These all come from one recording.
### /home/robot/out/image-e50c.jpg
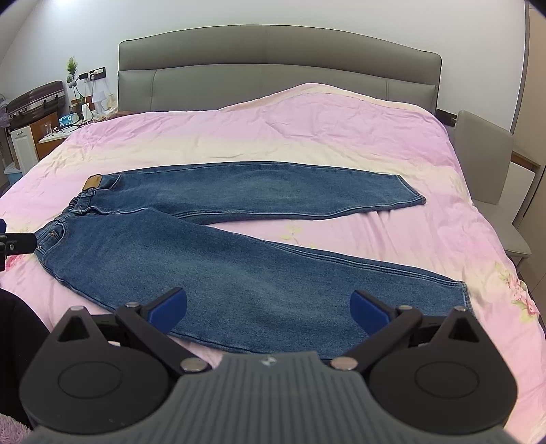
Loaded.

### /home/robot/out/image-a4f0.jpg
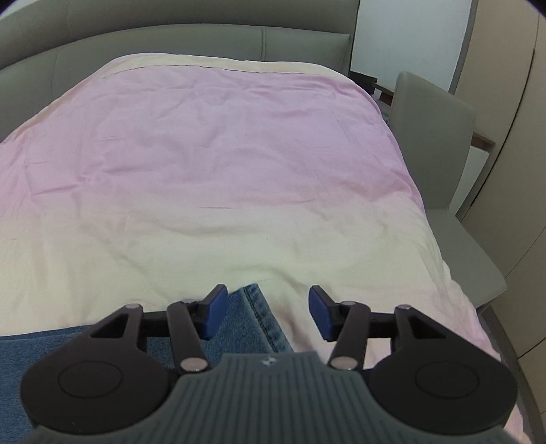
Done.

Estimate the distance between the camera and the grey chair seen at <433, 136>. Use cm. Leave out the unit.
61.7
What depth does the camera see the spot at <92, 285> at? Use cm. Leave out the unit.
20.8
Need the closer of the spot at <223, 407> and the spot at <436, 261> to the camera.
spot at <223, 407>
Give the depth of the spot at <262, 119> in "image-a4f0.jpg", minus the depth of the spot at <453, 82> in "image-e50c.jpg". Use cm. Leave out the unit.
-65.8
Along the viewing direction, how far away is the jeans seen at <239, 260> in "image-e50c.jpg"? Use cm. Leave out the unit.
44.4
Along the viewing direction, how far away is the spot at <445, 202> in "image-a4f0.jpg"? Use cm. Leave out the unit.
78.6
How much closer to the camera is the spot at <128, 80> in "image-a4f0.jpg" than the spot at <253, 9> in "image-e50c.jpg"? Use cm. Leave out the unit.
62.4
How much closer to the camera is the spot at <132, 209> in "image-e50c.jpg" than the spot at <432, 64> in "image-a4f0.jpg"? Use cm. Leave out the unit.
40.0
